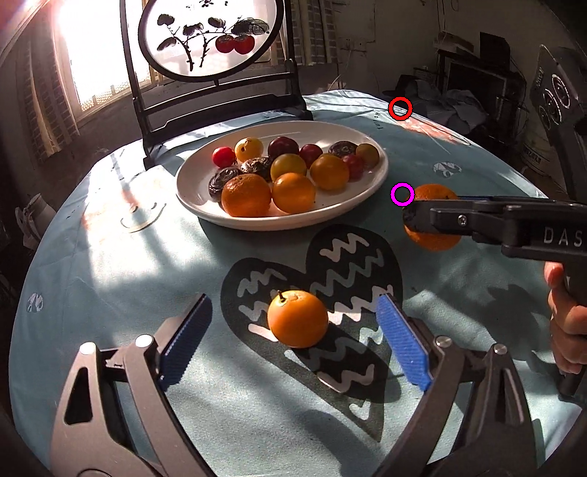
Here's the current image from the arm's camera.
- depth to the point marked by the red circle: 0.491 m
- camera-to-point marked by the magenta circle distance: 0.236 m
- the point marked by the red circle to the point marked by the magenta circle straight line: 0.419 m
